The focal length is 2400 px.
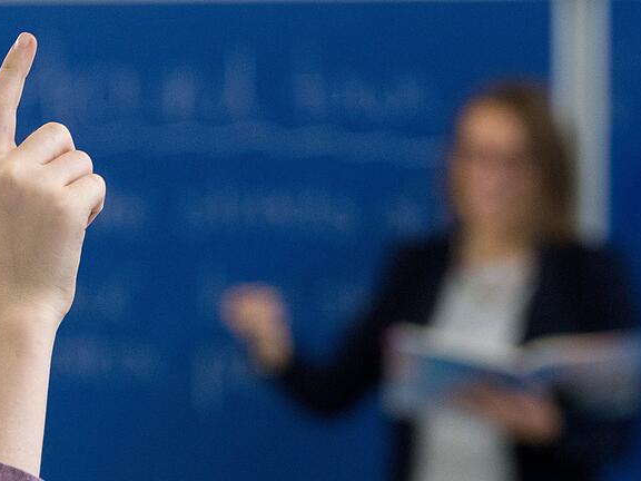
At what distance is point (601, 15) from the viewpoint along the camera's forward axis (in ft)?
16.6

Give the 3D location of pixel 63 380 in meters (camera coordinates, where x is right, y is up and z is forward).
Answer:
(-0.56, -0.30, 5.18)

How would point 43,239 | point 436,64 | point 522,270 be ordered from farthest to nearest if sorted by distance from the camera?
point 436,64, point 522,270, point 43,239

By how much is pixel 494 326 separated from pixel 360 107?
104cm

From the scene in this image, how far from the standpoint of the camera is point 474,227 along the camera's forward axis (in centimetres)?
448

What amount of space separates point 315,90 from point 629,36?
2.24 feet

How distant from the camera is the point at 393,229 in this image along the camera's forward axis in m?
5.15

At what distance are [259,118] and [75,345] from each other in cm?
64

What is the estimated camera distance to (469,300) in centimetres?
434

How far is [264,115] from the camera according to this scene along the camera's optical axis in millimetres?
5202

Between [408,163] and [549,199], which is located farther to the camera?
[408,163]

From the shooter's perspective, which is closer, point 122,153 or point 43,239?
point 43,239

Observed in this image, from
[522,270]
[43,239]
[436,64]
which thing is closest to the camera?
[43,239]

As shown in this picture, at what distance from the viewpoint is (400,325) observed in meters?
4.41

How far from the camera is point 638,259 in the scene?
16.4 ft

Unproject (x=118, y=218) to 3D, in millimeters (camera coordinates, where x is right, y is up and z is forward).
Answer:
(-439, 47, 5202)

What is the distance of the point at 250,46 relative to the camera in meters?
5.20

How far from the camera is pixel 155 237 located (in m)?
5.22

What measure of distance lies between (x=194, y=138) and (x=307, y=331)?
0.49 m

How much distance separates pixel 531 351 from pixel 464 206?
0.51 metres

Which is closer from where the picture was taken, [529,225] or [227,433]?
[529,225]

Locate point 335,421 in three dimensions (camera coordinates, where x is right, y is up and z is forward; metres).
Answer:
(0.03, -0.39, 5.18)

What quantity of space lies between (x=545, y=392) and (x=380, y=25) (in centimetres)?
135
